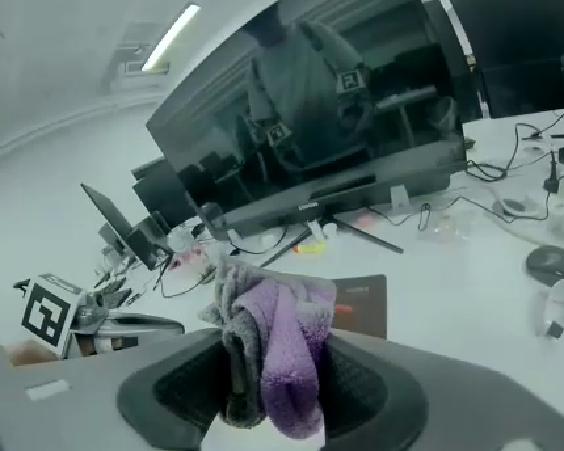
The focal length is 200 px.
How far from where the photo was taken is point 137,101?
257.8 cm

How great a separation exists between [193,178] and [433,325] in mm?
565

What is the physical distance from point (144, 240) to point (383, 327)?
2.637ft

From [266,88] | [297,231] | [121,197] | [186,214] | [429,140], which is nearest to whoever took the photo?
[429,140]

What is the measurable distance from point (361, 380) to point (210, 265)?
22.90 inches

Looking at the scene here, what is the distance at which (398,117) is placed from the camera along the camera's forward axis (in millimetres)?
270

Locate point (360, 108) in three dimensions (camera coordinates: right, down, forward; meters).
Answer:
(0.127, -0.189, 0.283)

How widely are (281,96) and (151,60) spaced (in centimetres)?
306.4

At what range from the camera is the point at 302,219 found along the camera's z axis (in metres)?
0.58

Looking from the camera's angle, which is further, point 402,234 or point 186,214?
point 186,214

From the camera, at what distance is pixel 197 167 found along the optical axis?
45.8 cm

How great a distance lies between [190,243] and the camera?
0.53 meters

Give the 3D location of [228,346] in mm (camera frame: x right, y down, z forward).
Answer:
(-25, 58, 85)

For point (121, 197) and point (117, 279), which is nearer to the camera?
point (117, 279)

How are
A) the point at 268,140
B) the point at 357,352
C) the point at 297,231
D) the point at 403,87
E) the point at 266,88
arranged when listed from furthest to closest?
1. the point at 297,231
2. the point at 268,140
3. the point at 266,88
4. the point at 403,87
5. the point at 357,352

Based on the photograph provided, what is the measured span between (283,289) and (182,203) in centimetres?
117.9

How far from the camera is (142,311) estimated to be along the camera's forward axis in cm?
58.8

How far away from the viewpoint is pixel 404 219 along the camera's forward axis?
396 mm

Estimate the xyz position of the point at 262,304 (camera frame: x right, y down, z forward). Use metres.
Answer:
(-0.009, 0.038, 0.091)

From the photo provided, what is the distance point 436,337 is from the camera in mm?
185

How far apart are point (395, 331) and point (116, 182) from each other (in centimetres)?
367.8

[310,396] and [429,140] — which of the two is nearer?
[310,396]

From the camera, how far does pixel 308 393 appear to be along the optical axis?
2.83 inches
